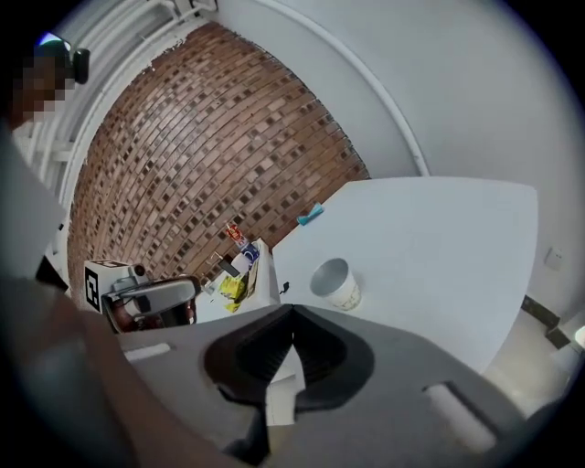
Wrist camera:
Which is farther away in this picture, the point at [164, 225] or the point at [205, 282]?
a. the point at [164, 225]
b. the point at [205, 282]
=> b
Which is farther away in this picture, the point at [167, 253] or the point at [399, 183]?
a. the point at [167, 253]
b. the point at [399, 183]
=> a
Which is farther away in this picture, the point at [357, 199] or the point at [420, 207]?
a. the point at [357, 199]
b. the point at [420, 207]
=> a
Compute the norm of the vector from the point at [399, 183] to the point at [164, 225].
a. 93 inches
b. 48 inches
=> b
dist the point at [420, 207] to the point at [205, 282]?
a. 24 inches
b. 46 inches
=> b
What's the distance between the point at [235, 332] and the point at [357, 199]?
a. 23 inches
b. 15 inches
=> a
